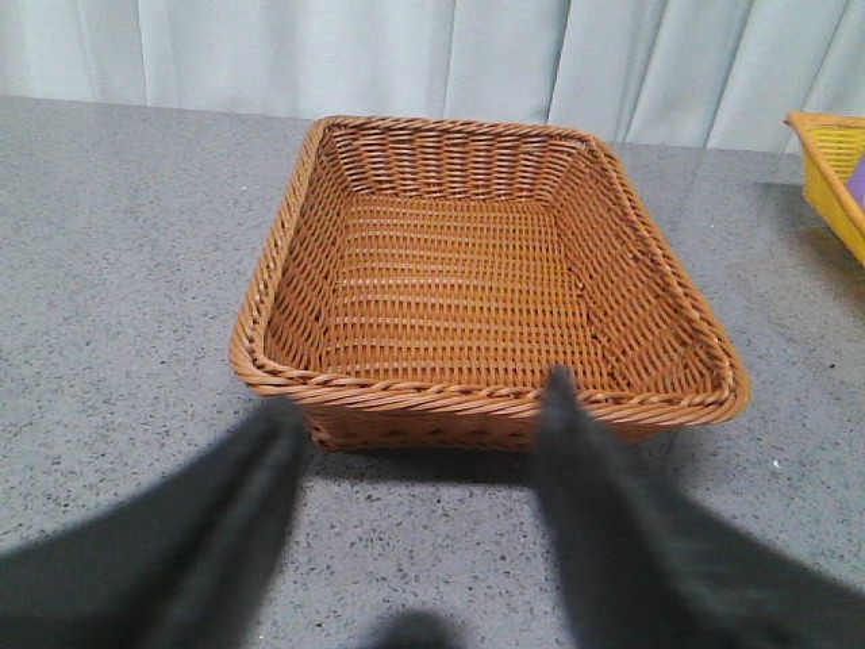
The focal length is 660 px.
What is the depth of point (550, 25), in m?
0.68
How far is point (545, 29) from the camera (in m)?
0.68
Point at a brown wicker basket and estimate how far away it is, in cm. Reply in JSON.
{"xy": [446, 260], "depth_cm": 48.2}
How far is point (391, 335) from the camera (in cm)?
40.4
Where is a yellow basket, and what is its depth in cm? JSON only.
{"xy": [833, 138], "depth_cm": 59.5}
